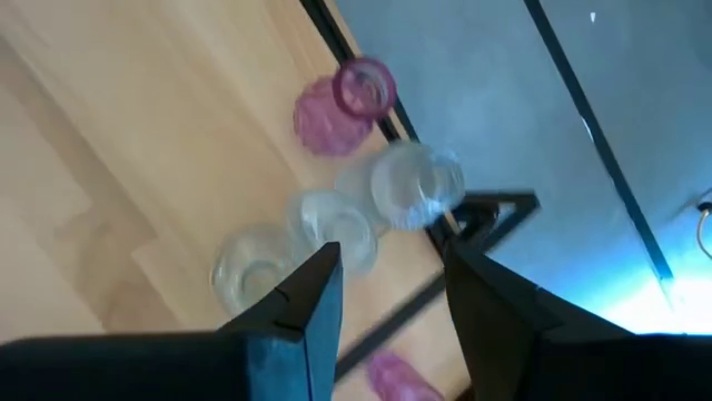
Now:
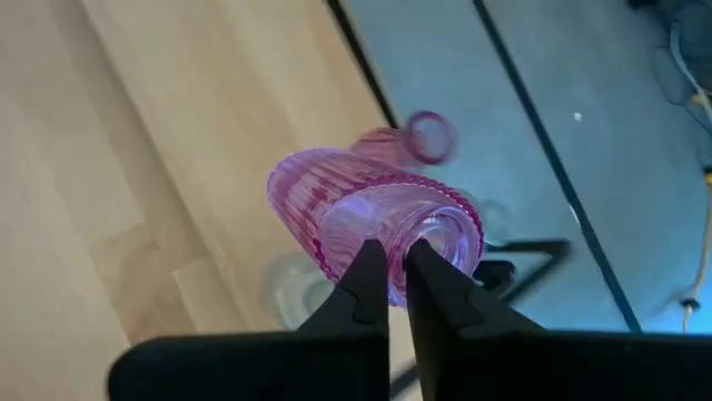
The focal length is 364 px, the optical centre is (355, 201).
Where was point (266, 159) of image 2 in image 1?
[204, 126]
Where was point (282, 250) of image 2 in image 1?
[235, 222]
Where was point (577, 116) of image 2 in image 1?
[592, 16]
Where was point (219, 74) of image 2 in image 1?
[134, 32]
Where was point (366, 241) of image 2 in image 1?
moved
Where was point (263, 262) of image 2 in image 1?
[216, 237]
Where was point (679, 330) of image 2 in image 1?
[692, 234]
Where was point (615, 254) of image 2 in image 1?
[629, 164]
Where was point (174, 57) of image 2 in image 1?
[76, 18]
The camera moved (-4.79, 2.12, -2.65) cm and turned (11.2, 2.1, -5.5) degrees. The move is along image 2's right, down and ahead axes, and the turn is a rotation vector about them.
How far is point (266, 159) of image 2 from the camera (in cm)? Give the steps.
Same point in image 1: (204, 126)
Lens distortion: small
Corrected for the turn = (204, 126) rotated by (-11.2, -2.1, 5.5) degrees = (197, 183)
Parallax in x = 197 − 266 = -69 px
Pixels from centre = 197 − 355 = -158 px
Depth = (focal length × move right − pixels from centre × move ahead) / parallax = (364 × (-4.79) − (-158) × (-2.65)) / (-69) = (-1743.56 − 418.7) / (-69) = -2162.26 / (-69) = 31.3 cm
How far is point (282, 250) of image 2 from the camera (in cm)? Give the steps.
Same point in image 1: (235, 222)
Lens distortion: small
Corrected for the turn = (235, 222) rotated by (-11.2, -2.1, 5.5) degrees = (211, 283)
Parallax in x = 211 − 282 = -71 px
Pixels from centre = 211 − 355 = -144 px
Depth = (focal length × move right − pixels from centre × move ahead) / parallax = (364 × (-4.79) − (-144) × (-2.65)) / (-71) = (-1743.56 − 381.6) / (-71) = -2125.16 / (-71) = 29.9 cm
